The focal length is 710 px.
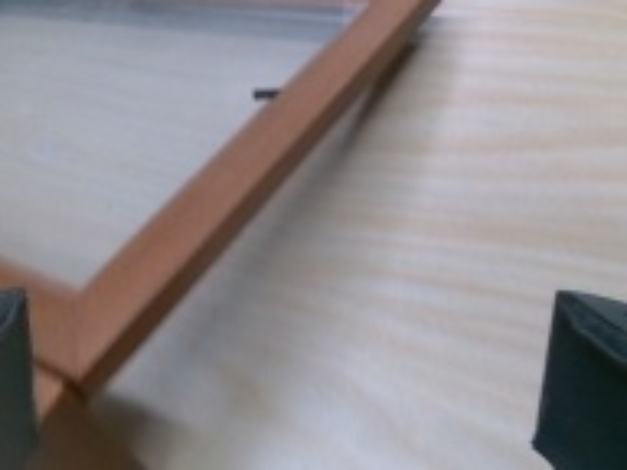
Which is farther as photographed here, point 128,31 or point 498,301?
point 128,31

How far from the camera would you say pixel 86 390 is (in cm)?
14.2

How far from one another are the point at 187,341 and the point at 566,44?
156 mm

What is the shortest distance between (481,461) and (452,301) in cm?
4.4

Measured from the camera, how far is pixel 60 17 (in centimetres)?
33.9

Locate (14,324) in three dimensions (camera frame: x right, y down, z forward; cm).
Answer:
(-3.8, 1.1, 8.6)

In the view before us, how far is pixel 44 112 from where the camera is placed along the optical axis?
0.290m

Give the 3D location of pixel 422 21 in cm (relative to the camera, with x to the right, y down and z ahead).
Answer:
(3.6, -7.2, 25.2)

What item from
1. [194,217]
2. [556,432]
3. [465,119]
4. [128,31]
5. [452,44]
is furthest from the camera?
[128,31]

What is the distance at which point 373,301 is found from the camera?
19.5 cm

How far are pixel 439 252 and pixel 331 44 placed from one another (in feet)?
0.271

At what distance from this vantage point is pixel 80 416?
14.2cm

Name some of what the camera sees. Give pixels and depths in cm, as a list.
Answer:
- lid [187, 223]: 17.9 cm

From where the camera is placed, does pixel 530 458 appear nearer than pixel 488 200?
Yes

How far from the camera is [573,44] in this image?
24.6cm

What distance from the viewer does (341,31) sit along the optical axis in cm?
24.6

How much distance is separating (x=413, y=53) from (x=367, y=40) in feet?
0.100

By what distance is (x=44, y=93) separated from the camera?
0.979 feet
